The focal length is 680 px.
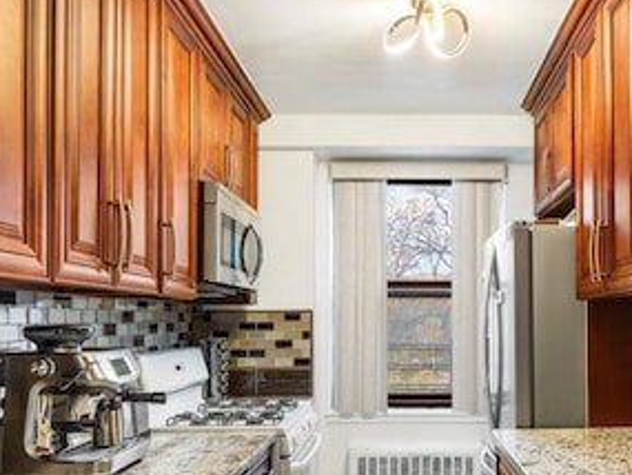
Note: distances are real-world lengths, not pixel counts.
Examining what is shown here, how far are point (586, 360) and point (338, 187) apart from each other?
2.06m

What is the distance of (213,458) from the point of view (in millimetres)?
2048

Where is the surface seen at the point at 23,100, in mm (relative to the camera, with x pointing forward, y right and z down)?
(1553, -582, -268)

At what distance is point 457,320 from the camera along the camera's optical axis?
12.7ft

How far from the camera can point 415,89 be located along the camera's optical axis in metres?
3.37

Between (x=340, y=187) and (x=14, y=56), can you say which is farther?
(x=340, y=187)

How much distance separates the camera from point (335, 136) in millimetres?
3842

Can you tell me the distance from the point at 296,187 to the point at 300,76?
2.48 feet

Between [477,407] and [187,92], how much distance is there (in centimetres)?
234

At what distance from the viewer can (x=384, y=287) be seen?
4000 millimetres

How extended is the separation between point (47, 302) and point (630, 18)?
1.88 metres

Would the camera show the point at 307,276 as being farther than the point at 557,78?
Yes

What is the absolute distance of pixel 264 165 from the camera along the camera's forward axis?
3937 millimetres

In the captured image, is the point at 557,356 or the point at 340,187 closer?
the point at 557,356

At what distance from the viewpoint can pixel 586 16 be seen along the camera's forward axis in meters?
2.27

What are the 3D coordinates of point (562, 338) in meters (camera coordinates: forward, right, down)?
(2.38, 0.91, 0.37)

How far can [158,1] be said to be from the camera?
7.69ft

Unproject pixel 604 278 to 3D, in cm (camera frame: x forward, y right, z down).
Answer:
(201, 90, 12)

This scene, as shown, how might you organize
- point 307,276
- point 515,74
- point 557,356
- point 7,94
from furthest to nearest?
1. point 307,276
2. point 515,74
3. point 557,356
4. point 7,94

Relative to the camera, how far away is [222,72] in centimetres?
306

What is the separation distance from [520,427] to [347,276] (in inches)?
71.2

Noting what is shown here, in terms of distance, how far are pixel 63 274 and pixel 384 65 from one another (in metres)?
1.84

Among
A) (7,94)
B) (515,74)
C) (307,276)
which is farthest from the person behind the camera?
(307,276)
